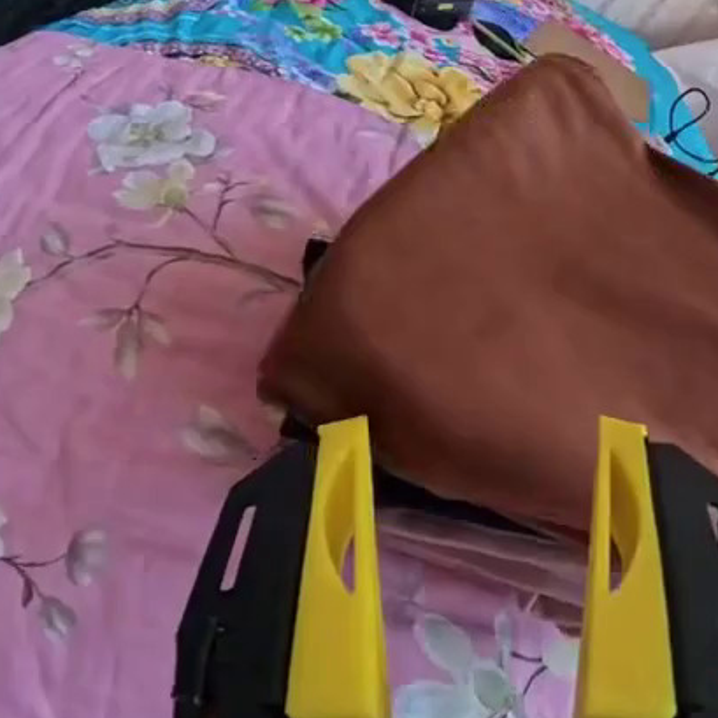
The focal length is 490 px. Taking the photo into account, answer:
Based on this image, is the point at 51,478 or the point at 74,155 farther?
the point at 74,155

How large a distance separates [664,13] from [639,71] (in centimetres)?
40.4

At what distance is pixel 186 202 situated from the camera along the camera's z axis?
37.3 cm

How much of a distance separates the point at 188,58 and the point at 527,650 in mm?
639

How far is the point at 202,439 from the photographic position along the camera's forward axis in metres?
0.293

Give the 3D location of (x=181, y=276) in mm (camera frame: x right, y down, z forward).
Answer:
(-125, -58, 342)

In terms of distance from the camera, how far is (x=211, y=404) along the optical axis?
1.004ft

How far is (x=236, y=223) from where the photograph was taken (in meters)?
0.375

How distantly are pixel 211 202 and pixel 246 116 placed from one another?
12.6 centimetres

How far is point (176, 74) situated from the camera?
0.469 metres

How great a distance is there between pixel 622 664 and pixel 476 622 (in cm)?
24.1

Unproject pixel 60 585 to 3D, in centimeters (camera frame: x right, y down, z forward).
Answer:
(-16.9, 11.3, 23.0)

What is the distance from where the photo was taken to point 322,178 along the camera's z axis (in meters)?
0.425

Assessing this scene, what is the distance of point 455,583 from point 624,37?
135.5 cm

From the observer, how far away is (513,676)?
9.70 inches

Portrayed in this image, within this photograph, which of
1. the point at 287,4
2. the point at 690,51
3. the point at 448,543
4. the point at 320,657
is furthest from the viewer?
the point at 690,51

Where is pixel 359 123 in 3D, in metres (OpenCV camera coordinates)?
(-0.009, -0.242, 0.488)

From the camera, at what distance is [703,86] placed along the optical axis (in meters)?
0.998

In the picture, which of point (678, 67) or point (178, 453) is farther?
point (678, 67)

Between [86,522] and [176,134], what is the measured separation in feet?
1.057

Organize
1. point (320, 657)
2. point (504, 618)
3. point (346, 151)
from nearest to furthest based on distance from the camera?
1. point (320, 657)
2. point (504, 618)
3. point (346, 151)

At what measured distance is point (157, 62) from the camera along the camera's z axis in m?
0.477
